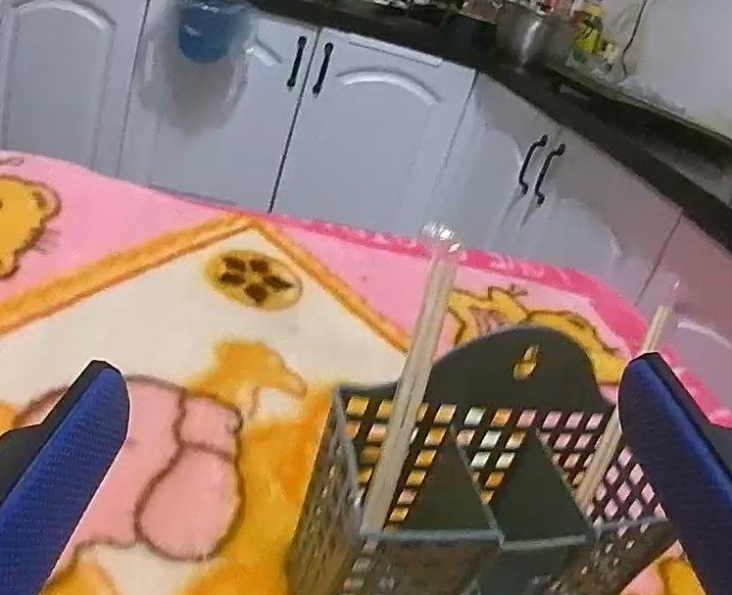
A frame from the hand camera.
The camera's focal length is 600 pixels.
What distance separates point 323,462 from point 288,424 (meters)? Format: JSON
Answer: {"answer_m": 0.138}
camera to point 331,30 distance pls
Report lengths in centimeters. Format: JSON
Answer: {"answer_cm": 130.8}
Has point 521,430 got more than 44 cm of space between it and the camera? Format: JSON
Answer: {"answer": false}
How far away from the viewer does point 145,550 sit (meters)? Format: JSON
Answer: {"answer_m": 0.282}
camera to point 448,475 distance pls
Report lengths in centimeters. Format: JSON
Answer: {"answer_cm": 27.8}
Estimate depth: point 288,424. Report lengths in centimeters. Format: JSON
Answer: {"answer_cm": 39.8}
